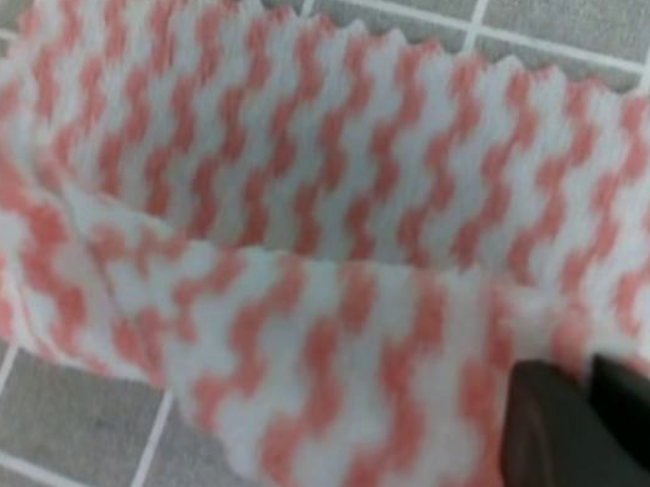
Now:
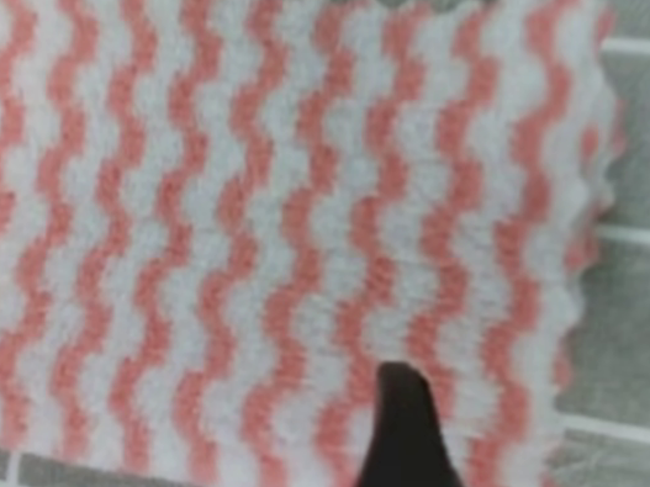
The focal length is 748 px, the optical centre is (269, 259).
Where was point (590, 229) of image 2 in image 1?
out of view
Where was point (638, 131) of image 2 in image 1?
out of view
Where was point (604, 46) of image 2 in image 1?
out of view
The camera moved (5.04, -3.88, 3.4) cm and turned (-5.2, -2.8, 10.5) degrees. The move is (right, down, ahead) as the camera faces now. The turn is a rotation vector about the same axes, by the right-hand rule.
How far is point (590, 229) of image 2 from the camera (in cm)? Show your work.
In image 1: out of view, so can't triangulate
Depth by eye: about 15.3 cm
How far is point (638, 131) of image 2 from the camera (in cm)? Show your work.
In image 1: out of view, so can't triangulate
Depth by eye: about 15.2 cm
